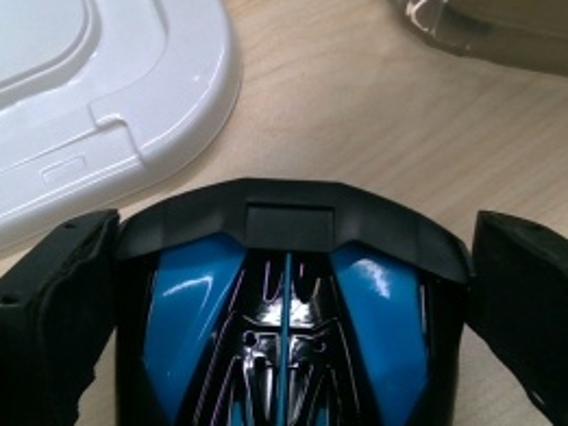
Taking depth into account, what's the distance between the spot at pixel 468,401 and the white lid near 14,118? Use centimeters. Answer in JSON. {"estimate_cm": 13.8}
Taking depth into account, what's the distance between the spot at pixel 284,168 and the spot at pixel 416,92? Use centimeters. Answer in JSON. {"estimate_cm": 4.5}
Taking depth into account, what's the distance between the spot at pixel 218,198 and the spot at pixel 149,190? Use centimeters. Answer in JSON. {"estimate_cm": 5.3}
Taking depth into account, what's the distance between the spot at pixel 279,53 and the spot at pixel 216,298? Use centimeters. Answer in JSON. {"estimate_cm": 9.0}
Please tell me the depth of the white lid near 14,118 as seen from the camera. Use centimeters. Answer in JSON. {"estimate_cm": 12.5}
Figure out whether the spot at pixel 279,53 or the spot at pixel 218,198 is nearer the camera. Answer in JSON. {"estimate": "spot at pixel 218,198"}
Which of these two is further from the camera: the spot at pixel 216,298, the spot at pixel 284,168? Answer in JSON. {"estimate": "spot at pixel 284,168"}
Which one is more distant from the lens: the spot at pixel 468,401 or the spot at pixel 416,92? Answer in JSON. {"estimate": "spot at pixel 416,92"}
